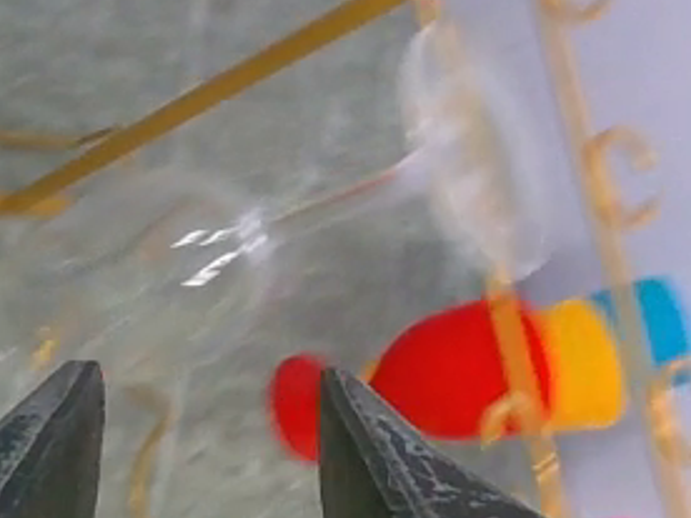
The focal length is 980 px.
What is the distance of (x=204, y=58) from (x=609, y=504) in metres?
0.53

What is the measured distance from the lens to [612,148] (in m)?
0.93

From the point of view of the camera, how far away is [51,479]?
9.9 cm

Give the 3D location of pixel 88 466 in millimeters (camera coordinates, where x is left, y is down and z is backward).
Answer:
(34, 27, -125)

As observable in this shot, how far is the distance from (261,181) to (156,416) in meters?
0.20

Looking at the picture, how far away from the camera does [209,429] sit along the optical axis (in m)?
0.61

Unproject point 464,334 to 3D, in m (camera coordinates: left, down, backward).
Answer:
(-0.065, 0.043, -0.566)

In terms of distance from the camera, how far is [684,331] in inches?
30.65

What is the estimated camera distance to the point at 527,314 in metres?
0.61

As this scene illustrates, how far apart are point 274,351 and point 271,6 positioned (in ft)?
0.92

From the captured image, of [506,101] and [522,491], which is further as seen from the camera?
[522,491]

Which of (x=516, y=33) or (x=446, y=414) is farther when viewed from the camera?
(x=516, y=33)

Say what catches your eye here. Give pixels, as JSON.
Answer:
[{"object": "glass", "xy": [158, 264]}, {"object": "gold wire", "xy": [214, 88]}]

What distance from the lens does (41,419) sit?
0.11m

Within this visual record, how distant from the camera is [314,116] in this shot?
0.77 metres

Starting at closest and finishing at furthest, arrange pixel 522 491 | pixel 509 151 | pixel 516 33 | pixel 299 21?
pixel 509 151 < pixel 299 21 < pixel 522 491 < pixel 516 33

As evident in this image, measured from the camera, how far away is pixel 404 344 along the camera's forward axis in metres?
0.60

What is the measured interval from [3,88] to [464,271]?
0.45 meters
